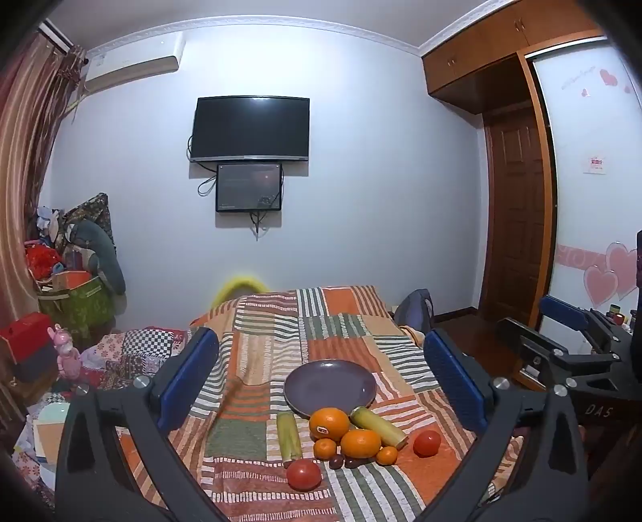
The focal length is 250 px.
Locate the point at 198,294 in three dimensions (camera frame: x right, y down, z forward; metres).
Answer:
(-0.805, 0.229, 1.456)

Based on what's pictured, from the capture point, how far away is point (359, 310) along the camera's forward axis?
0.859m

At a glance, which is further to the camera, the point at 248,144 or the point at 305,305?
the point at 248,144

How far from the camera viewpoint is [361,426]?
357 millimetres

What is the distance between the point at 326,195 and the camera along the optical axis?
158.7cm

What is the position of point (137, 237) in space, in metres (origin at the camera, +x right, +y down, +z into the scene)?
(-1.207, -0.137, 1.273)

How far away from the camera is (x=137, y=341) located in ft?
2.466

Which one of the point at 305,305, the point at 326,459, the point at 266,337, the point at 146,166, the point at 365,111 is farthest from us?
the point at 365,111

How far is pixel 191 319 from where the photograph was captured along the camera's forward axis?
1.464m

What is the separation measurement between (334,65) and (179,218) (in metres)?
1.543

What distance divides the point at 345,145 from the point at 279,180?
53.6 centimetres

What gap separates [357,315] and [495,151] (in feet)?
6.976

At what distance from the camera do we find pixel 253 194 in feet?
4.522

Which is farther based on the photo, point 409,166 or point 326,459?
point 409,166

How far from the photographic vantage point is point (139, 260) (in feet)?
4.261

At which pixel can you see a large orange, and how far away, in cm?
[328, 425], 32.6 cm

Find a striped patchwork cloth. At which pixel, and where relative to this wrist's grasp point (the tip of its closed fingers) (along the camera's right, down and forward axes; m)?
(280, 345), offset (-0.116, 0.208, 0.524)

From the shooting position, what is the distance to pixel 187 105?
3.992 ft

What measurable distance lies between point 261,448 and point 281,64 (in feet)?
6.481
